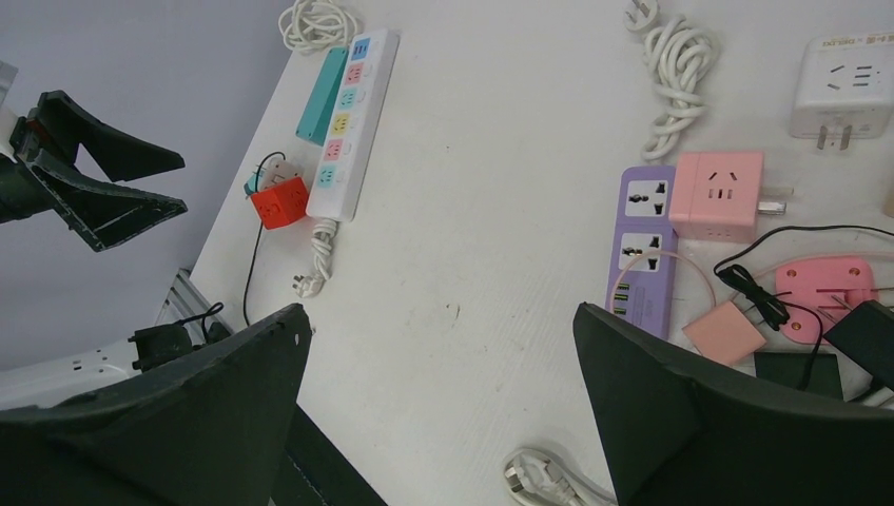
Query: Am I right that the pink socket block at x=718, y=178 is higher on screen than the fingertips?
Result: yes
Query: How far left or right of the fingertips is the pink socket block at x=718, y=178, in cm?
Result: right: 21.1 cm
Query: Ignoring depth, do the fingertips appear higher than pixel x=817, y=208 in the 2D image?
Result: no
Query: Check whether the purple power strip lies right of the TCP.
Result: yes
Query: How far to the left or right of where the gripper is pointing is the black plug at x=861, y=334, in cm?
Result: right: 26.8 cm
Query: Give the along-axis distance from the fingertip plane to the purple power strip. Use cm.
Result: 18.8 cm
